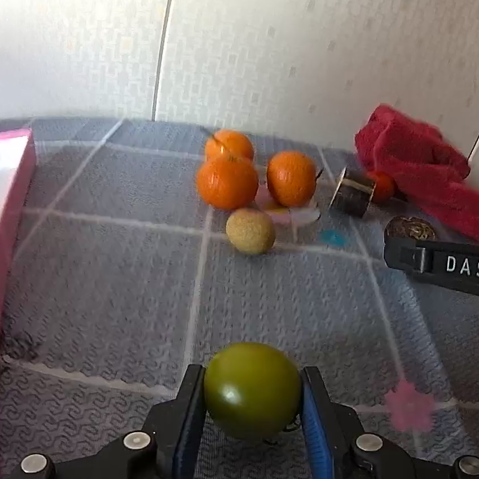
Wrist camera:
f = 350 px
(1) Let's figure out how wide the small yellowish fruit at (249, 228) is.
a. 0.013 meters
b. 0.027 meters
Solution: b
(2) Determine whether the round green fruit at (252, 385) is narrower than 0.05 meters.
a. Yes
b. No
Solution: a
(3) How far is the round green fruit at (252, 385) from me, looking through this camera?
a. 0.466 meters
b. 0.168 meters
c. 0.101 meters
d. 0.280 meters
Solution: c
